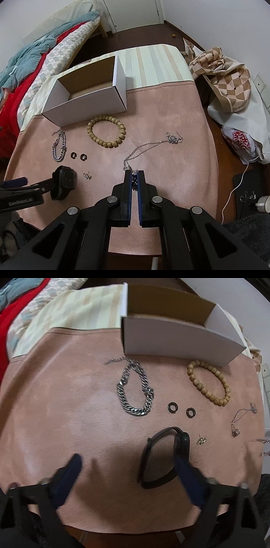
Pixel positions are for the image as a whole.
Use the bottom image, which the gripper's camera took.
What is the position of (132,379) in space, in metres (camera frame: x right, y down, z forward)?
(-0.002, -0.044, 0.164)

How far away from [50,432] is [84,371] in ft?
0.315

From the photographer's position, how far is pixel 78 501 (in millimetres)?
126

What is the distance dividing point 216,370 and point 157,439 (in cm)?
15.5

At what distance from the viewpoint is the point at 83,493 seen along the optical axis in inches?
5.09

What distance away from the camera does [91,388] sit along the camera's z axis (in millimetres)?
158

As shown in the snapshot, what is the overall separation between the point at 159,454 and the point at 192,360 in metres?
0.152

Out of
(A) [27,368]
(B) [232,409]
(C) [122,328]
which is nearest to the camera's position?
(C) [122,328]

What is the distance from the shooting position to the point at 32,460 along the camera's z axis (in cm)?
13.0

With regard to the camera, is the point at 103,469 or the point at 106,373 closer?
the point at 103,469

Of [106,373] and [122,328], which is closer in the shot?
[122,328]

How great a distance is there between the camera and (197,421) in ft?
0.521

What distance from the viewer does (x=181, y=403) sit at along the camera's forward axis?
16.2cm

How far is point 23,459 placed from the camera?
0.128 meters

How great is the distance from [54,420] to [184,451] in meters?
0.165

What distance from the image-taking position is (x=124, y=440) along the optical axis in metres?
0.148

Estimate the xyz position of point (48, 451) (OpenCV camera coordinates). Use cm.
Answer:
(-11.6, 5.1, 13.6)

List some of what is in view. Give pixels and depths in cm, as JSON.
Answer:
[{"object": "black watch", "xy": [160, 460], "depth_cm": 14.5}]
